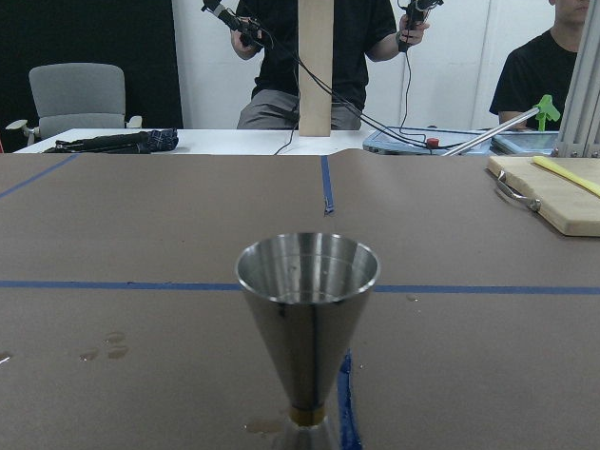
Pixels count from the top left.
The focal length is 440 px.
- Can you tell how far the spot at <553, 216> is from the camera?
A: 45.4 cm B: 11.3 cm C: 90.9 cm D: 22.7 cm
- A
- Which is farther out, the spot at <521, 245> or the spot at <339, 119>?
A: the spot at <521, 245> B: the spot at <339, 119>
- B
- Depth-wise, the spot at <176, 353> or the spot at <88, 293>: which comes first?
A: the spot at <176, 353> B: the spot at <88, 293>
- A
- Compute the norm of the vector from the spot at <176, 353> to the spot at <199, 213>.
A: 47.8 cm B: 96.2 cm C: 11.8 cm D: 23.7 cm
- D
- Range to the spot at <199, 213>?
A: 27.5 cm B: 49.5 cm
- B
